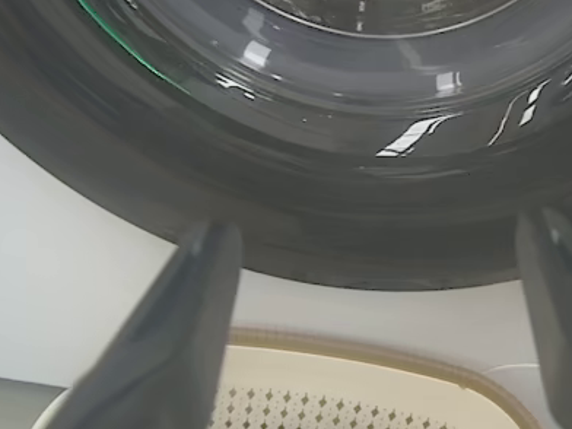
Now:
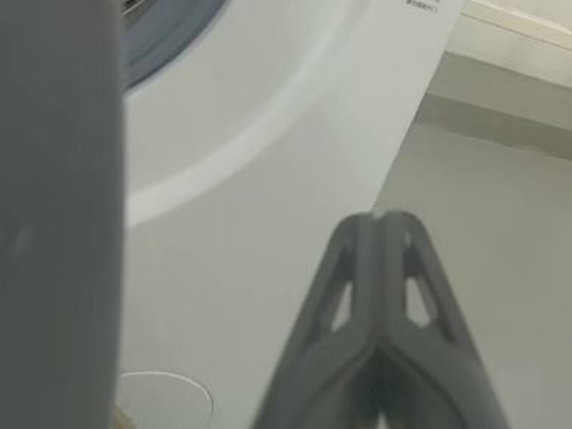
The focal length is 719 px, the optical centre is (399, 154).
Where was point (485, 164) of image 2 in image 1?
out of view
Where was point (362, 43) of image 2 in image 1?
out of view
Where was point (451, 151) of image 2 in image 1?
out of view
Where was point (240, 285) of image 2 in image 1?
out of view
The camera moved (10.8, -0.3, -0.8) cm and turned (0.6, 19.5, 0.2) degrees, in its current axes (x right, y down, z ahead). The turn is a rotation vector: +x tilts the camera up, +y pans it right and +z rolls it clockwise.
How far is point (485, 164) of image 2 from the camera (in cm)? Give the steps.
Same point in image 1: out of view, so can't triangulate
Depth ≈ 143.2 cm
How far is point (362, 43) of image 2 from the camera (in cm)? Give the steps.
Same point in image 1: out of view, so can't triangulate
Depth ≈ 44.2 cm
